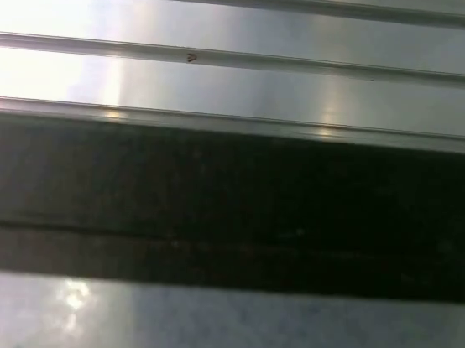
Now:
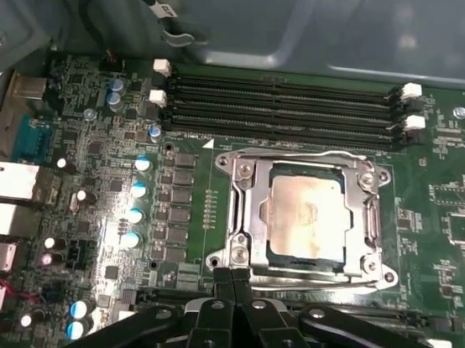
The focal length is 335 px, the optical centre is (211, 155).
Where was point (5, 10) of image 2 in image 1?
out of view
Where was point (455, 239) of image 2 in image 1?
out of view
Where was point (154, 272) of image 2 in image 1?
out of view
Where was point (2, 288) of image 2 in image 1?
out of view
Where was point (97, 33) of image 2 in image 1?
out of view
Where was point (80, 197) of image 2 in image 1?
out of view
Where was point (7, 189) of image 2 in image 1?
out of view
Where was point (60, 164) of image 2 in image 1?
out of view
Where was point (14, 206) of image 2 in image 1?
out of view
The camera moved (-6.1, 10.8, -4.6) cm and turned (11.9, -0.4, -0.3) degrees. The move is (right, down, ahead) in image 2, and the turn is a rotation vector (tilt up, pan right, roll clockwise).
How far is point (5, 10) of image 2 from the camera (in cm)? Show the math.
In image 1: out of view, so can't triangulate
Depth by eye ≈ 13.2 cm
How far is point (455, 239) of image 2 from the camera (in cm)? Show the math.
In image 1: out of view, so can't triangulate
Depth by eye ≈ 18.5 cm
